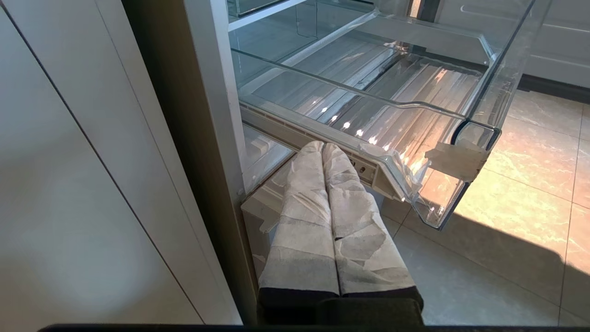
(1) How do point (497, 216) and point (140, 145) compare, which is closer to the camera? Reply in plain English.
Solution: Pretty sure it's point (140, 145).
(2) Let me know the depth of point (305, 126). Reply in plain English.
Solution: Around 0.362 m.
(3) Depth reading at point (575, 269)? Reply in plain English.
Solution: Depth: 1.224 m.
(4) Tell me which of point (140, 248) and point (72, 160) sits nearer to the lens. Reply in plain English.
Solution: Point (72, 160), it seems.
(5) Find out if point (148, 168) is farther than 0.4 m from the camera
(Y/N)
Solution: N
